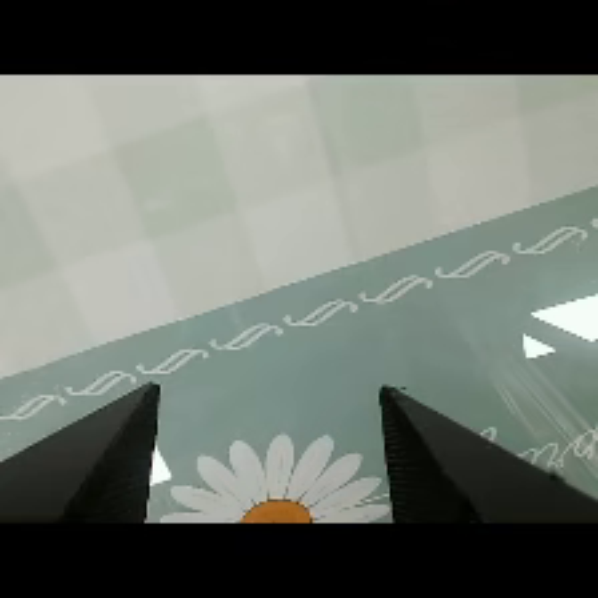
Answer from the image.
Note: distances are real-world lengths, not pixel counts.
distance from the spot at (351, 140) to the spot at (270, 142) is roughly 0.032 metres
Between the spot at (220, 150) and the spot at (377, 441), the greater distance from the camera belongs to the spot at (377, 441).
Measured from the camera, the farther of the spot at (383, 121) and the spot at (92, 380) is the spot at (92, 380).
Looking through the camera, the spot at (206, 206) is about 0.261 metres away.
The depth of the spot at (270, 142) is 0.252 metres.
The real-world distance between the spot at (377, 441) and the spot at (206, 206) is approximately 0.147 metres.
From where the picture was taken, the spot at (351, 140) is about 0.255 metres away.
